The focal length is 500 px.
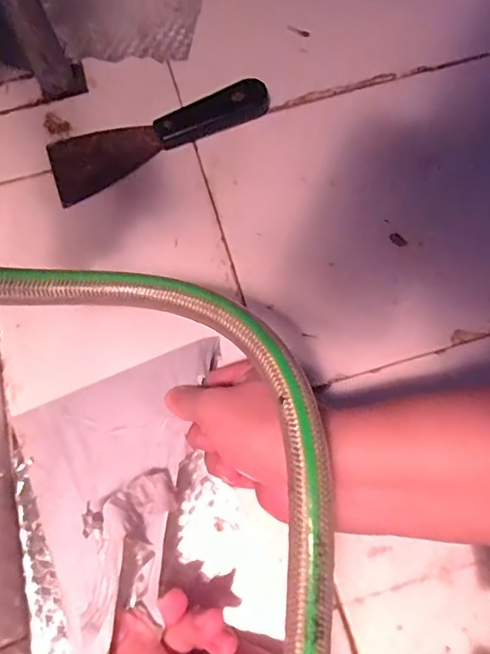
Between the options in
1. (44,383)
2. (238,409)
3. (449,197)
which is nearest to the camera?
(238,409)

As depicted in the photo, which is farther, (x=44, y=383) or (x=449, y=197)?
(x=449, y=197)

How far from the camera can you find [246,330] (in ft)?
0.714

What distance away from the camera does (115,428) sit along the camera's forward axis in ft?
1.096

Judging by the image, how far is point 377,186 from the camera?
1.358ft

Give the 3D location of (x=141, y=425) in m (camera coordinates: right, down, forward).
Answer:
(-0.068, 0.064, 0.330)

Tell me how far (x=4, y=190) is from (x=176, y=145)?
5.97 inches

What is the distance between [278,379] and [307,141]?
0.294 meters

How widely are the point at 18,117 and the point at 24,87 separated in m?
0.034

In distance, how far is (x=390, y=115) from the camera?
434 millimetres

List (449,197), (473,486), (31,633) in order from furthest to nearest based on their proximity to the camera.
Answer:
(449,197)
(31,633)
(473,486)

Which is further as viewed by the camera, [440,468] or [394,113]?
[394,113]

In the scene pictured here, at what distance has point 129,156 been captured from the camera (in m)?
0.434

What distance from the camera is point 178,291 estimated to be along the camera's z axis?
0.234 m

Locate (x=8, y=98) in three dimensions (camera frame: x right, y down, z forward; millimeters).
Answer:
(-219, -211, 464)

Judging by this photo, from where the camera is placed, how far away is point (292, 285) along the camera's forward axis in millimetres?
384

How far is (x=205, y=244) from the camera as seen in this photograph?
402 mm

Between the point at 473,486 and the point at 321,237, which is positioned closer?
the point at 473,486

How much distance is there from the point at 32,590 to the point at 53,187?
308 mm

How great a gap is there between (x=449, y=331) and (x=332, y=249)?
107mm

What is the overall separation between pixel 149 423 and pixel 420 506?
0.574 ft

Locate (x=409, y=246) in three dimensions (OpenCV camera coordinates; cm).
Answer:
(12.9, -6.3, 39.3)

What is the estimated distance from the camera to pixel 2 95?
464mm
